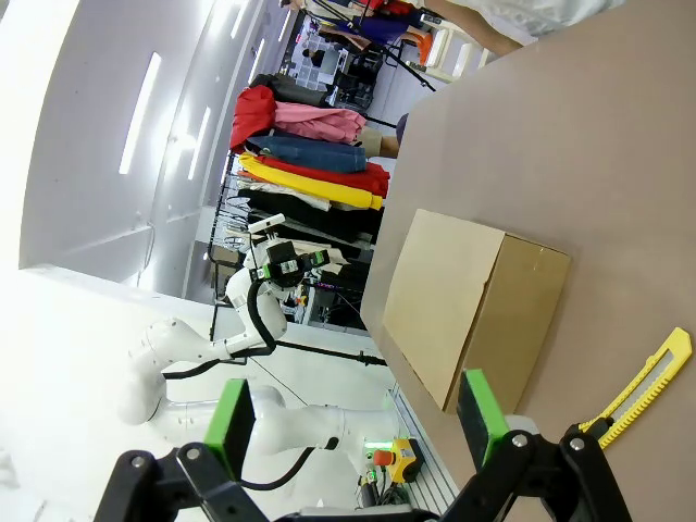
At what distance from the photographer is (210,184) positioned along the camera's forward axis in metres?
6.224

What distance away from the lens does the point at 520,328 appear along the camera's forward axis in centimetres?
35.3

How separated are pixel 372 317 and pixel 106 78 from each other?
265.4 centimetres

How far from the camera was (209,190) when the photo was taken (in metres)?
6.211

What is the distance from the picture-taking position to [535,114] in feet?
1.434

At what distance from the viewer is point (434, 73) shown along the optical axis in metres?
2.293

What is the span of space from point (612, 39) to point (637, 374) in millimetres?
330

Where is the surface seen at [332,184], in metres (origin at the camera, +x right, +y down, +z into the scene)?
(-0.078, -0.418, 1.925)

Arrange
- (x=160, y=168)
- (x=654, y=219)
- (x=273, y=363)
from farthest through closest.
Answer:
(x=160, y=168)
(x=273, y=363)
(x=654, y=219)

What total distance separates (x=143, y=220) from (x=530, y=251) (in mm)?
4184

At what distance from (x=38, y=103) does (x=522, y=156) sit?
2385 millimetres

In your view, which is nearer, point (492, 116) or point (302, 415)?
point (492, 116)

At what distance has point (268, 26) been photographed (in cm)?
597.7

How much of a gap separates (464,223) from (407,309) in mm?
158

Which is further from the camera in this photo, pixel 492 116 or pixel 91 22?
pixel 91 22

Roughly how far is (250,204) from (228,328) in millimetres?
998

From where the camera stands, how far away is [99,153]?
2.498 meters

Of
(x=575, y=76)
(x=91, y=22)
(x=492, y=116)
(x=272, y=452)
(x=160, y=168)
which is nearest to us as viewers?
(x=575, y=76)

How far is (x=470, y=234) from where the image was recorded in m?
0.395

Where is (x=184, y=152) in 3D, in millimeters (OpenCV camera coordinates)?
(-2078, -1473, 4578)

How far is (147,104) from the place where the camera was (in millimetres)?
3072

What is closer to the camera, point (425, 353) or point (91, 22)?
point (425, 353)

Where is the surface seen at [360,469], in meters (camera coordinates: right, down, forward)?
(0.033, 0.525, 0.944)
